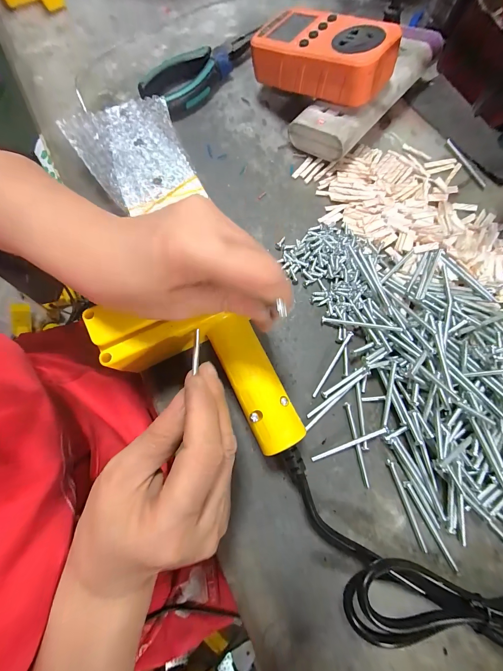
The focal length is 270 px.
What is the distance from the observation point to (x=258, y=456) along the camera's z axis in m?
0.211

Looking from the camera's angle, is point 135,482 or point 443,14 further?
point 443,14

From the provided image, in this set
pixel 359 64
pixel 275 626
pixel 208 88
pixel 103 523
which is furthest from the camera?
pixel 208 88

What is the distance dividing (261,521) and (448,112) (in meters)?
0.438

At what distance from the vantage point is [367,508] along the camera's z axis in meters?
0.203

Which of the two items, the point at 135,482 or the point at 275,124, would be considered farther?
the point at 275,124

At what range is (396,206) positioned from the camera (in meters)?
0.258

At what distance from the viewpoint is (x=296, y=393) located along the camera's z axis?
0.222m

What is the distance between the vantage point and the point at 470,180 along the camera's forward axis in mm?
274

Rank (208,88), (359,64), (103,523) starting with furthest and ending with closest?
(208,88)
(359,64)
(103,523)

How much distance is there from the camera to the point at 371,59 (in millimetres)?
219

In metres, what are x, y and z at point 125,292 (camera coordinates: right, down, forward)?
(-0.067, -0.023, 0.145)

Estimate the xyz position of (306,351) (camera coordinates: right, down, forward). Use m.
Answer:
(0.046, 0.014, 0.232)

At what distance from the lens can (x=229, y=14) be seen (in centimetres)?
33.6

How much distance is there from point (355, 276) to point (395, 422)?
0.124m

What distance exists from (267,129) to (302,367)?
25.5cm

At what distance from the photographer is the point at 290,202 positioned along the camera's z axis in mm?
268

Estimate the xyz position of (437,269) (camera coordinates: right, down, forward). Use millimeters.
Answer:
(164, -58, 241)

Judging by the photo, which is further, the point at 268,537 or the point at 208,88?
the point at 208,88

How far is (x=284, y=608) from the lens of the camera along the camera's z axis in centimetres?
19.0

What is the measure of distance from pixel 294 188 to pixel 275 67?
108mm

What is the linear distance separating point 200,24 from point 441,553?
0.571 meters

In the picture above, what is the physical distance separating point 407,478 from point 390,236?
204 millimetres
